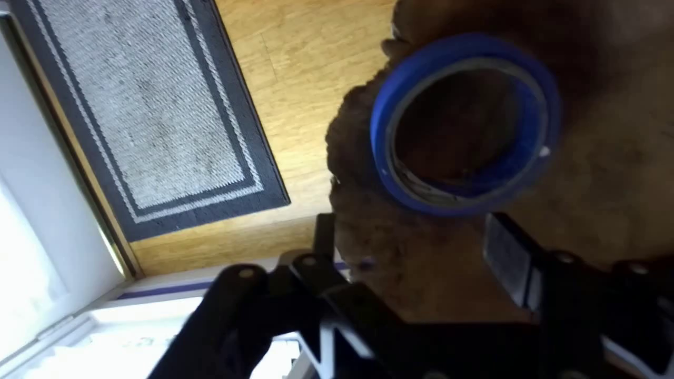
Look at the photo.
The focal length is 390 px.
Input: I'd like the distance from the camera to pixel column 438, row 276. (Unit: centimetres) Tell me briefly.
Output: That's 24.8cm.
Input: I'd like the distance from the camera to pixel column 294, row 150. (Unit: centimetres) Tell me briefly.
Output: That's 118.0cm.
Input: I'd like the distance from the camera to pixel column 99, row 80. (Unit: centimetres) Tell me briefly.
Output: That's 133.1cm.
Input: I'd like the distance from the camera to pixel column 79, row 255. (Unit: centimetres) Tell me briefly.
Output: That's 149.7cm.
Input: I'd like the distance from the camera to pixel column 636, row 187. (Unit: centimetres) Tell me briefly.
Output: That's 21.6cm.
